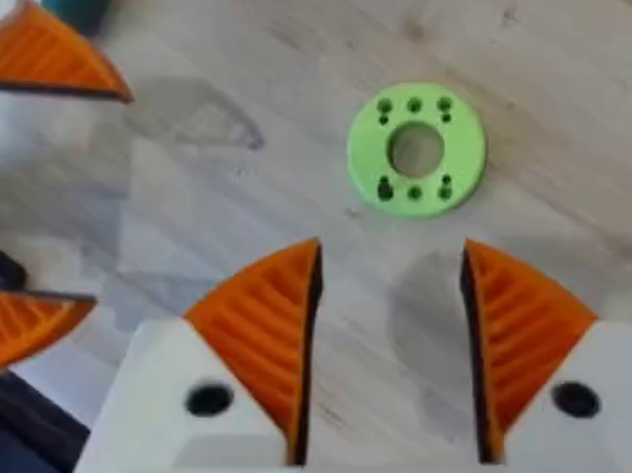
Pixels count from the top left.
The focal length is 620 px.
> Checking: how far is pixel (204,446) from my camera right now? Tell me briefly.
Somewhere near 5.1 in.
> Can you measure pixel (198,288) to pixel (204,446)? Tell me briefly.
Looks like 13.1 in.
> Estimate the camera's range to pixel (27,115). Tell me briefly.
19.0 in or so.
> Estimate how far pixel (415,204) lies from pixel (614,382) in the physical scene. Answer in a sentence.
My estimate is 10.3 in.
